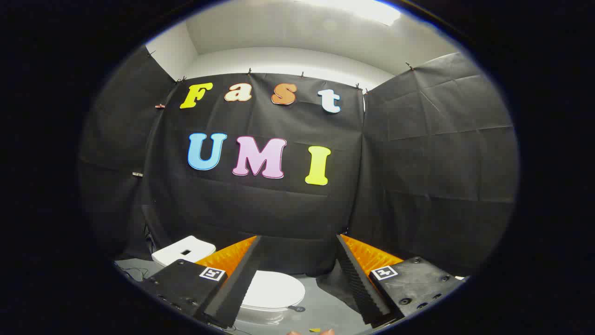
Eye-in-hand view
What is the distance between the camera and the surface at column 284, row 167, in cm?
About 103.0 centimeters.
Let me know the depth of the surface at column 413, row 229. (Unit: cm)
I'd say 58.2 centimeters.
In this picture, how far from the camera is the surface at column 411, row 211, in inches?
I'd say 24.7 inches.
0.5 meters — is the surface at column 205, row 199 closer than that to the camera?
No
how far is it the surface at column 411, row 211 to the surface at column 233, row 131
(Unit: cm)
They're about 131.6 centimeters apart.
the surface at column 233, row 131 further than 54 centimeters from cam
Yes
